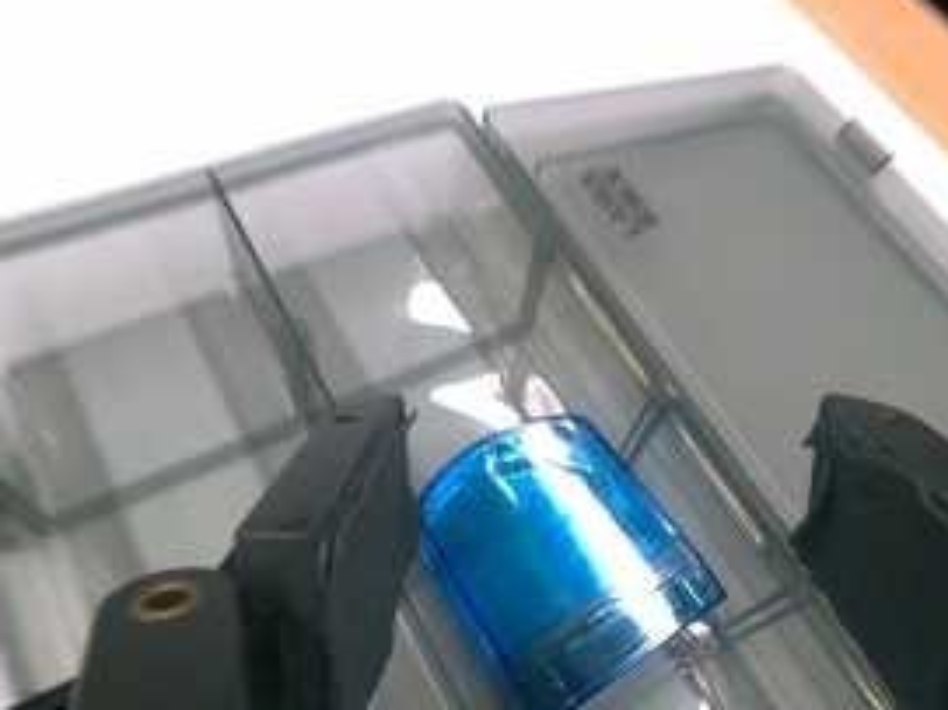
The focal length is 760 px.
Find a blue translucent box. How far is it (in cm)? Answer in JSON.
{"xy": [575, 578], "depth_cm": 15.9}
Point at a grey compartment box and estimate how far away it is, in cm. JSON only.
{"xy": [662, 260], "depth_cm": 23.5}
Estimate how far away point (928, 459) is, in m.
0.08
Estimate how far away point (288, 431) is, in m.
0.19
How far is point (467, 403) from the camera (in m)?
0.20
